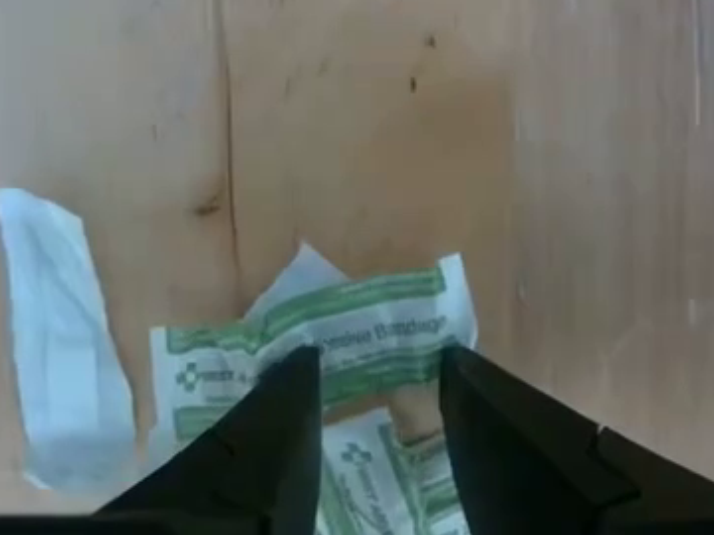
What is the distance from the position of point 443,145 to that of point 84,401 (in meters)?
0.077

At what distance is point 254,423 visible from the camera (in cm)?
7.6

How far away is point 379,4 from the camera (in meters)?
0.096

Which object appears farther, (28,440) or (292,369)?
(28,440)

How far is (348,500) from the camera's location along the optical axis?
0.110 meters

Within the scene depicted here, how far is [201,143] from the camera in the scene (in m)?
0.104

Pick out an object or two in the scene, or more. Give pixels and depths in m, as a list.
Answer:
- green-and-white packets [322, 333]: 0.106 m
- white packet [64, 343]: 0.112 m

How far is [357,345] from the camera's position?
0.106 metres

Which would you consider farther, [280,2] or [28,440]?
[28,440]

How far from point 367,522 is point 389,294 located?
41mm

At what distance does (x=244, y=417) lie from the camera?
7.7 cm

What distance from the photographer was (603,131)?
9.8 cm

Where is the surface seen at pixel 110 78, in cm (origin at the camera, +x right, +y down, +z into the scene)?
(-4.0, -3.0, 10.2)

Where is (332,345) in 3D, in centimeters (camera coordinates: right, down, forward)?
(-0.4, 1.3, 10.6)

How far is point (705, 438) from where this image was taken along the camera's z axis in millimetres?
108

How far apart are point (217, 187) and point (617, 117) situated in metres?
0.063

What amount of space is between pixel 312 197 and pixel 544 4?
0.147 feet
